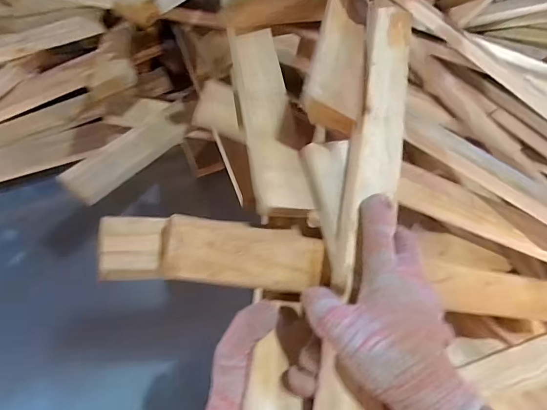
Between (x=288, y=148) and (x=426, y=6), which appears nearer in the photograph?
(x=288, y=148)

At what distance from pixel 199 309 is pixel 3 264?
31.6cm

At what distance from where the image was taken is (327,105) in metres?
0.34

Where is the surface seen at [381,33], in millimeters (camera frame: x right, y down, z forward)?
(119, -188, 421)

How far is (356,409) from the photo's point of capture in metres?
0.29

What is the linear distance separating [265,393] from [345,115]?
24.5 centimetres

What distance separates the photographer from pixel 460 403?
26.1 cm

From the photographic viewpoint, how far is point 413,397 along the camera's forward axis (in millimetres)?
259

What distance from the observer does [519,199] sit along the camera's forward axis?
0.48 meters

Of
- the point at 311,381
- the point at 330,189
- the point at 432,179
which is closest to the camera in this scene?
the point at 311,381

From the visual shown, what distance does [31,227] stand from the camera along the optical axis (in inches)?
24.13

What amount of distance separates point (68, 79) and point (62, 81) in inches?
0.40

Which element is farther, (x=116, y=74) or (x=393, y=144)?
(x=116, y=74)

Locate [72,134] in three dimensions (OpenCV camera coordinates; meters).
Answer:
(-0.331, -0.116, 0.633)

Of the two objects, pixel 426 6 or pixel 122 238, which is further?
pixel 426 6

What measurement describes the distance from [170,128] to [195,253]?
0.29m

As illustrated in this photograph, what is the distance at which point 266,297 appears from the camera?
0.35m

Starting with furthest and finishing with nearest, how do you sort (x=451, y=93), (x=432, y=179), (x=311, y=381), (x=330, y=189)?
(x=451, y=93)
(x=432, y=179)
(x=330, y=189)
(x=311, y=381)

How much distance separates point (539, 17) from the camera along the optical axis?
3.057 ft

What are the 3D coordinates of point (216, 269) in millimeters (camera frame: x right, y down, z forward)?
(-46, 52, 309)

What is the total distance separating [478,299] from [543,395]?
0.20 metres

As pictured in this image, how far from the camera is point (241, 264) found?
12.52 inches

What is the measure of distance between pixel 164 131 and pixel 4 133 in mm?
309
